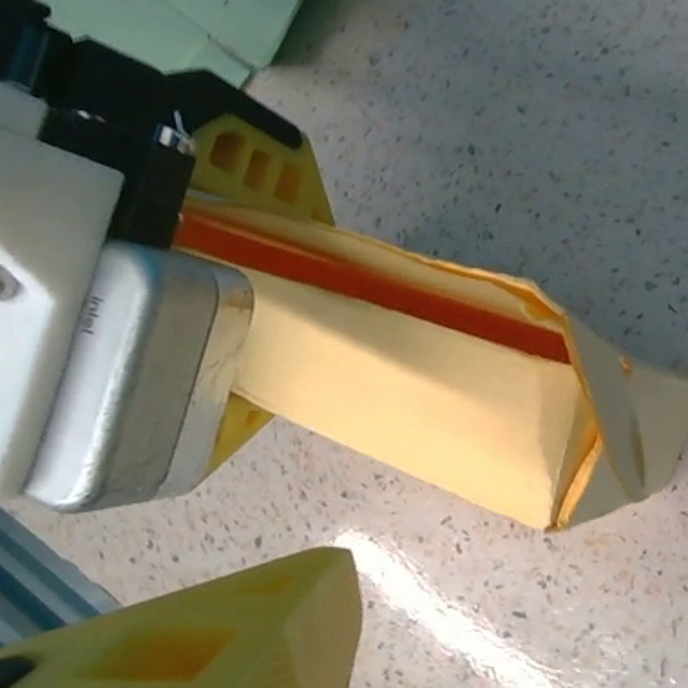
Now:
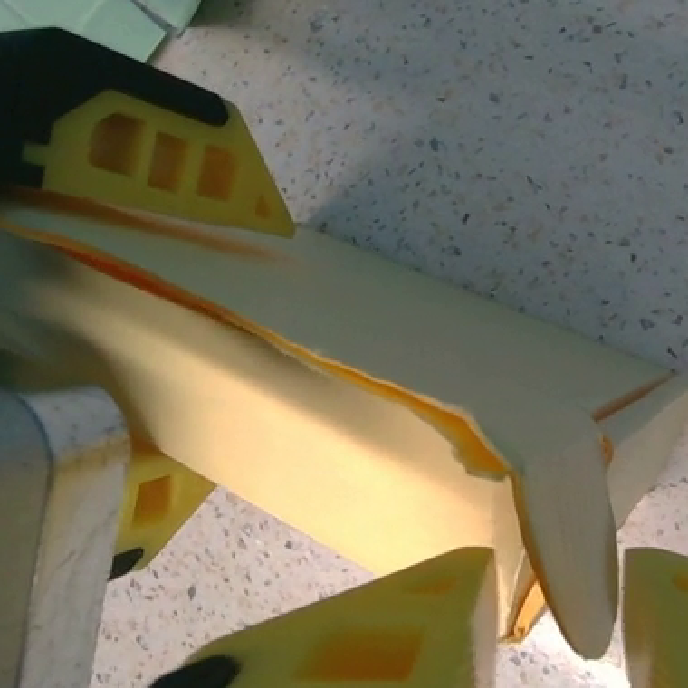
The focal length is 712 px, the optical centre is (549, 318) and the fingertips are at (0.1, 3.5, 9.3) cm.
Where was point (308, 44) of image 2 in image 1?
[367, 75]
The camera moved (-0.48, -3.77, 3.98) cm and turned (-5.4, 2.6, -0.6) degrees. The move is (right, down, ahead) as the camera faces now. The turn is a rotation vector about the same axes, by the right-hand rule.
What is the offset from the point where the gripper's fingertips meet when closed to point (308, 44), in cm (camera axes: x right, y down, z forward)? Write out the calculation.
Match in image 1: (367, 75)
Lens distortion: small
Without the rotation = (367, 75) rotated by (5.4, -2.6, 0.6) degrees = (327, -9)
Parallax in y = -9 - 44 = -53 px
Pixels from centre = -9 - 318 = -327 px
Depth = (focal length * move down - pixels from centre * move ahead) / parallax = (712 * (-3.77) - (-327) * 3.98) / (-53) = (-2684.24 - (-1301.46)) / (-53) = -1382.78 / (-53) = 26.1 cm
Right of the camera = (x - centre x) * depth / focal length = (308 - 549) * 26.1 / 712 = -8.8 cm
Down from the camera = (y - centre y) * depth / focal length = (44 - 318) * 26.1 / 712 = -10.0 cm
Offset = (right, down, depth) - fingertips = (-8.8, -10.0, 26.1) - (0.1, 3.5, 9.3) = (-8.9, -13.5, 16.8) cm
Is that point where the fingertips would close? no
